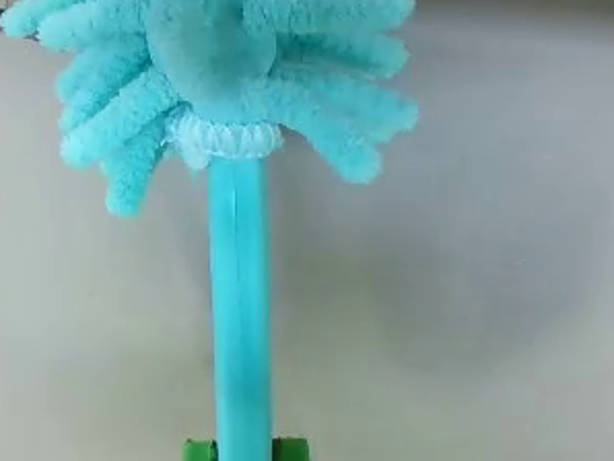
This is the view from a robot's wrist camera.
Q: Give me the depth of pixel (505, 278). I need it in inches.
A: I'd say 8.8 inches.
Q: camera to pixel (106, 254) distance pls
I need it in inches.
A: Roughly 8.8 inches.
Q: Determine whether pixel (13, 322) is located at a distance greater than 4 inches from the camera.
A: yes
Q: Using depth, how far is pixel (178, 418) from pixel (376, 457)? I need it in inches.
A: ~2.6 inches
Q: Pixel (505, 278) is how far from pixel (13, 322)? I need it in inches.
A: Best guess: 6.2 inches.
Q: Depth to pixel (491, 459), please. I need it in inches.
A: Somewhere near 9.1 inches.
